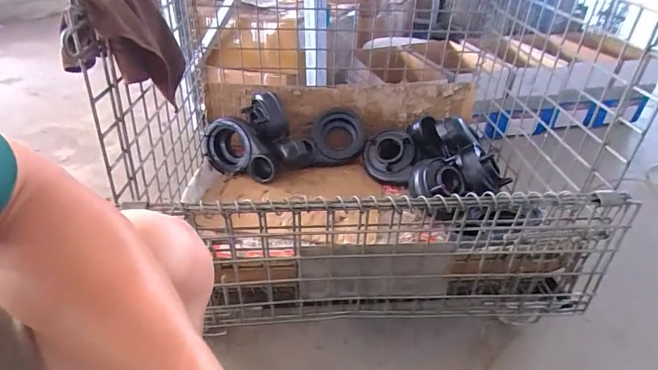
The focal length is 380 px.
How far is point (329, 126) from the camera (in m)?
1.055
